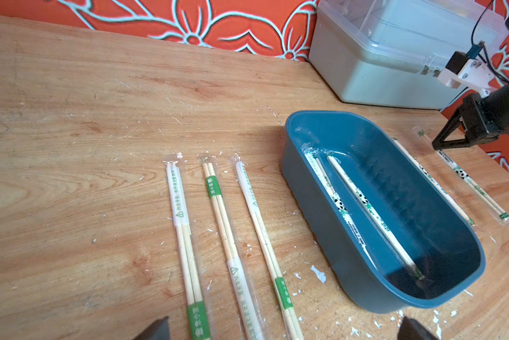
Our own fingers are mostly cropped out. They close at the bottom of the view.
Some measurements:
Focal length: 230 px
Operator: How far is the blue storage box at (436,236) in front of your fingers, counting only the gripper's forward direction in mm?
Robot: 170 mm
Operator: side-to-side offset of the blue storage box from fingertips
I need it in mm.
Robot: 191 mm right
